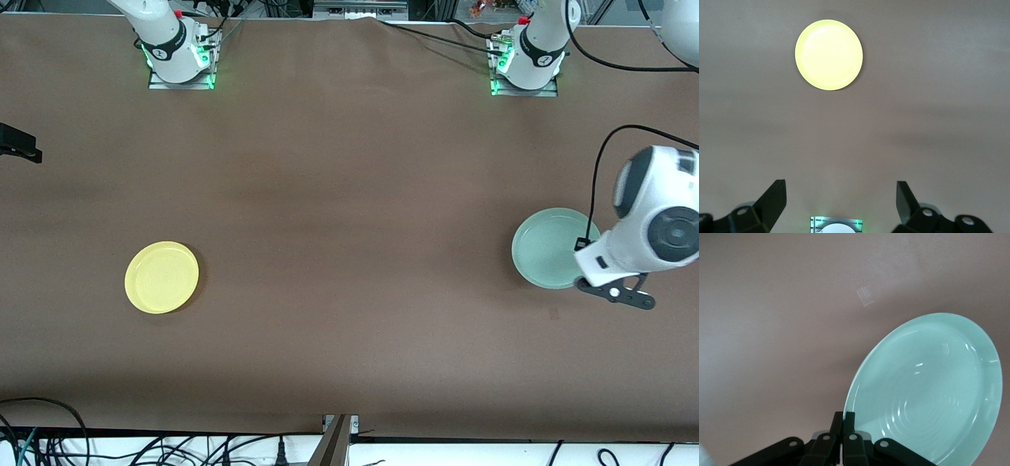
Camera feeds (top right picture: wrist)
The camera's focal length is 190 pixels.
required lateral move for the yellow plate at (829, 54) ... left
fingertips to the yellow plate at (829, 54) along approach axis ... 39 cm
